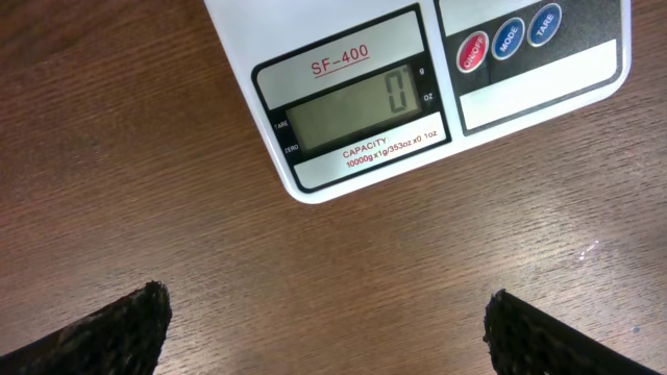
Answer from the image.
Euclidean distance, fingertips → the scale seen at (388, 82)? Right now, the scale seen at (388, 82) is 88 millimeters from the gripper tips.
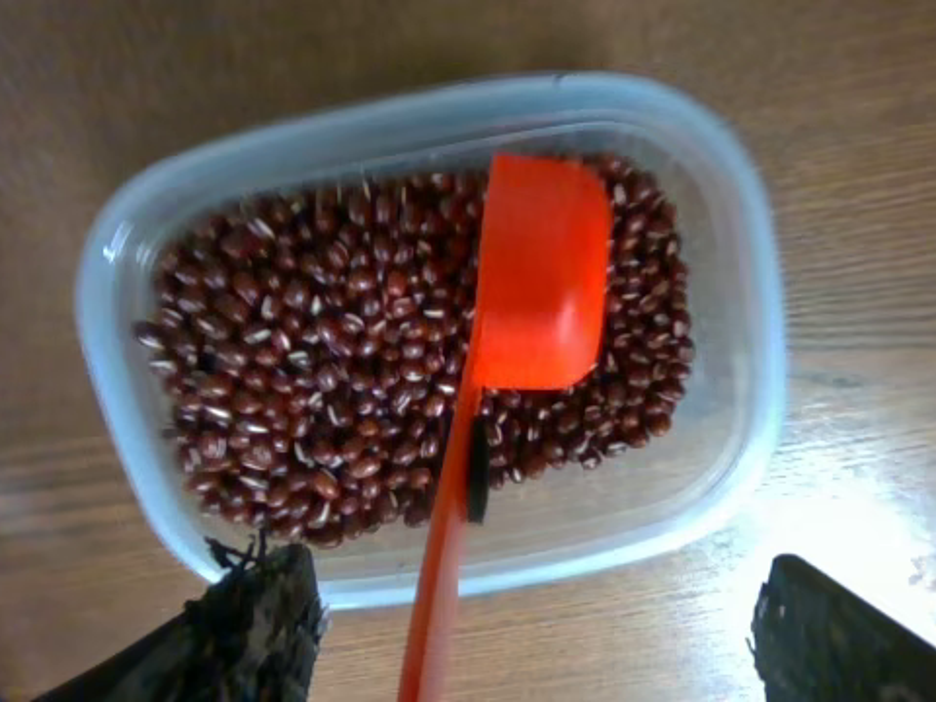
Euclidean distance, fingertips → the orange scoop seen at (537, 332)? Right now, the orange scoop seen at (537, 332) is 63 millimeters from the gripper tips.
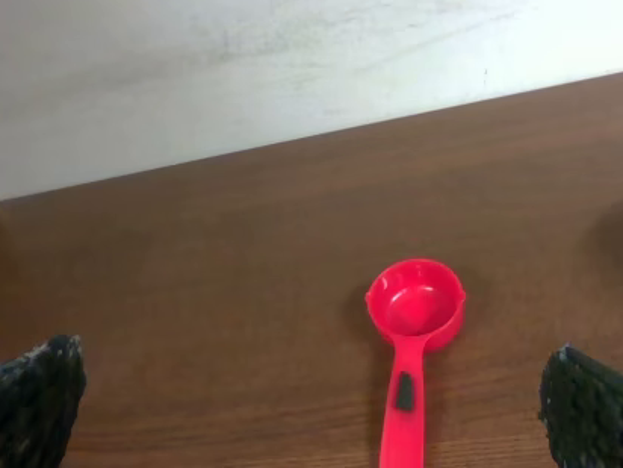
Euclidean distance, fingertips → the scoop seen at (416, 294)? Right now, the scoop seen at (416, 294) is 244 millimeters from the gripper tips.
